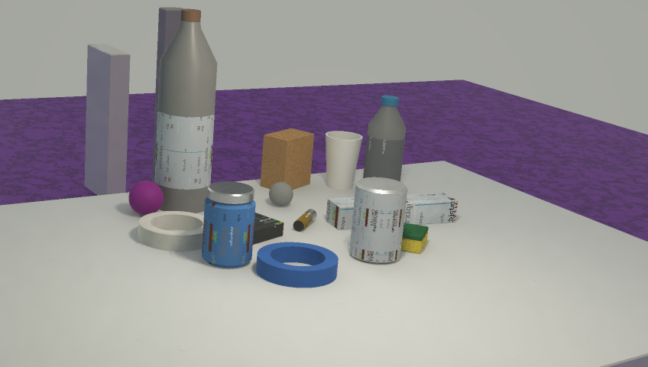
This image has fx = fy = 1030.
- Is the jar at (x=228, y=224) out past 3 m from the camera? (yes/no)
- no
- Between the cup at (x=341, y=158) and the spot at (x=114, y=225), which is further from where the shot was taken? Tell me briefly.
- the cup at (x=341, y=158)
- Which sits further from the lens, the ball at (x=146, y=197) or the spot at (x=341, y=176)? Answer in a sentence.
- I'd go with the spot at (x=341, y=176).
